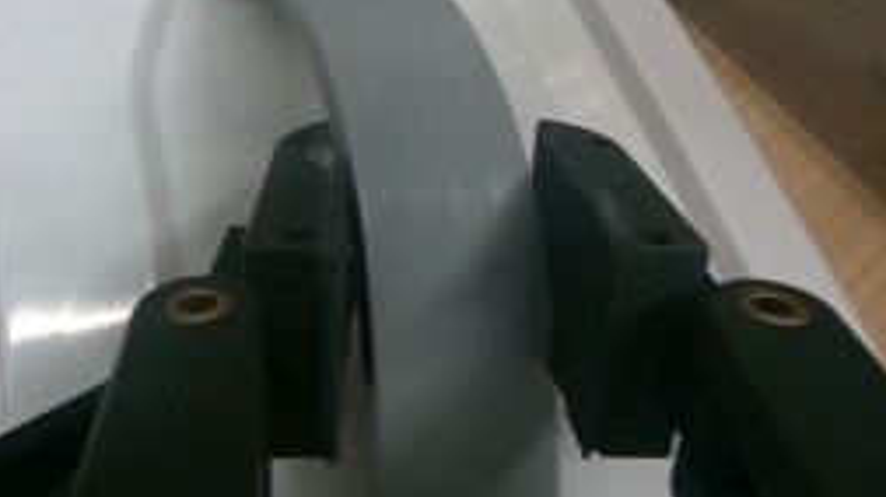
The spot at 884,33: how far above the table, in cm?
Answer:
0.0
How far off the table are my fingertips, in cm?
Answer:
2.7
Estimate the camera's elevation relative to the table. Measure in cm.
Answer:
12.6
